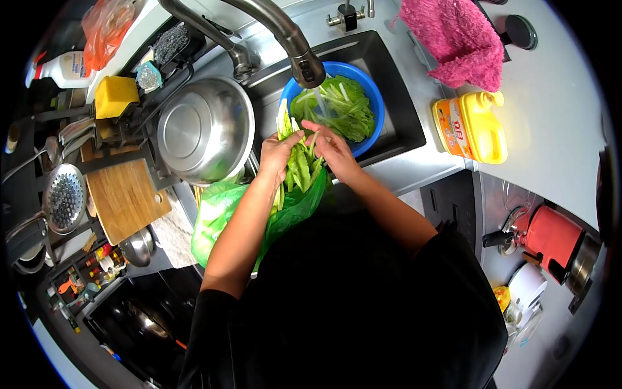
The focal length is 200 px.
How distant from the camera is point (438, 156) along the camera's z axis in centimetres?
46.9

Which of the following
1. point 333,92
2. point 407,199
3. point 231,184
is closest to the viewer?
point 231,184

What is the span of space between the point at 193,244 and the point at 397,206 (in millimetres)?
552

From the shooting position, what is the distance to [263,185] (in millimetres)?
382

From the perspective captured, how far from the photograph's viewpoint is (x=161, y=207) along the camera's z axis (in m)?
0.480

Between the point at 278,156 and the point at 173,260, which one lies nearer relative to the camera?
the point at 278,156

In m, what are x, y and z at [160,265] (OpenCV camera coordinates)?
(-0.704, 0.329, 0.714)

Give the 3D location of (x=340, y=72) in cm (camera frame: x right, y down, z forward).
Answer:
(10.3, -38.8, 53.2)

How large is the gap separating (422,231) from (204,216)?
0.516 metres

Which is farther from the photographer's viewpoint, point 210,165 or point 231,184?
point 231,184

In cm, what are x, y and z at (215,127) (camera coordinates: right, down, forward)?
(-21.4, -16.0, 40.7)

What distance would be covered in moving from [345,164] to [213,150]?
0.306 m

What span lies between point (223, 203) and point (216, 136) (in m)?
0.164

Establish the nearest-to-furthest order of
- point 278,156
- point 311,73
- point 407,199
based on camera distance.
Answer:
point 311,73 → point 278,156 → point 407,199

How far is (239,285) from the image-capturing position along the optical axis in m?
0.318

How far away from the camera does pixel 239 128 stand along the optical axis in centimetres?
49.9

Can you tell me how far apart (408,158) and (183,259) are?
865mm

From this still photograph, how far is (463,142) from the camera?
0.327m

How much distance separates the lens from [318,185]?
464 mm

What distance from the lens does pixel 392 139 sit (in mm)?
640

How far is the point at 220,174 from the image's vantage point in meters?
0.524

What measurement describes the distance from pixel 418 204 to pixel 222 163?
4.390 feet
